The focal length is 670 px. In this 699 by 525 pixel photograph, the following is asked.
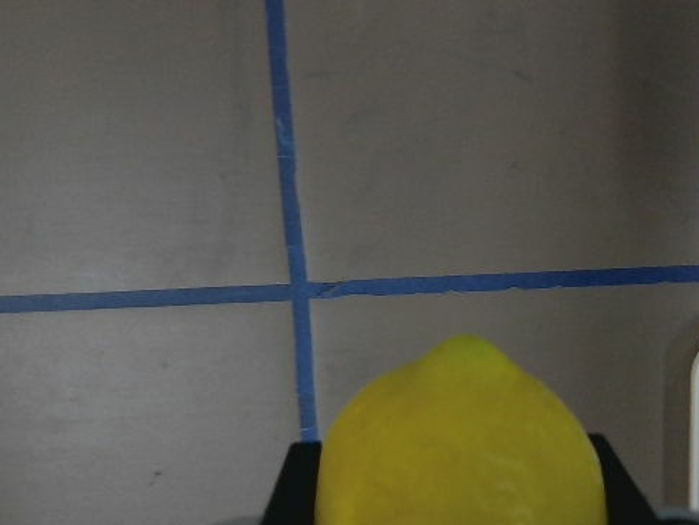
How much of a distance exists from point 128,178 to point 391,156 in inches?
5.66

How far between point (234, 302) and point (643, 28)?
268 millimetres

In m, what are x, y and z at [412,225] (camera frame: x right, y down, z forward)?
(0.035, -0.020, 0.371)

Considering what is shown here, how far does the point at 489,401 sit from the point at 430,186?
23.6 centimetres

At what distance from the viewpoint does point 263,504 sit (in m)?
0.42

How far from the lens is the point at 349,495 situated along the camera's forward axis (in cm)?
13.5

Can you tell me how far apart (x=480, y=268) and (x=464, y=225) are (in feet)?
0.09

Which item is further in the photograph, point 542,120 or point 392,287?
point 392,287

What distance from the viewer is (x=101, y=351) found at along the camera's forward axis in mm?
399

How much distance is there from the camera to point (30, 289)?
1.288 feet

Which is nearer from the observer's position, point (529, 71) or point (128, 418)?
point (529, 71)

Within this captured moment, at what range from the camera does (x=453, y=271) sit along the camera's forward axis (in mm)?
376

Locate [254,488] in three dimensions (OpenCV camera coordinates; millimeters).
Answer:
(-57, 136, 415)

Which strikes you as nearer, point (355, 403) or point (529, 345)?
point (355, 403)

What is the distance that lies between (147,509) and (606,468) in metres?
0.35

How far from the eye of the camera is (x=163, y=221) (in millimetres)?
378

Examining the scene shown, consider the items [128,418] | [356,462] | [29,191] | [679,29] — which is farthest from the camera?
[128,418]

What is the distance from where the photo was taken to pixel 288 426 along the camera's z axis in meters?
0.40

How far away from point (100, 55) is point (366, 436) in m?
0.29

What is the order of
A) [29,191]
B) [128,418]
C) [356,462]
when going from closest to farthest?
[356,462]
[29,191]
[128,418]

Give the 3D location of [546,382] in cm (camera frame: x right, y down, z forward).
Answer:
(11.5, 7.0, 38.9)

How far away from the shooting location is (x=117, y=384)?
1.324 feet

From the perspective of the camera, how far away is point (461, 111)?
1.162 ft
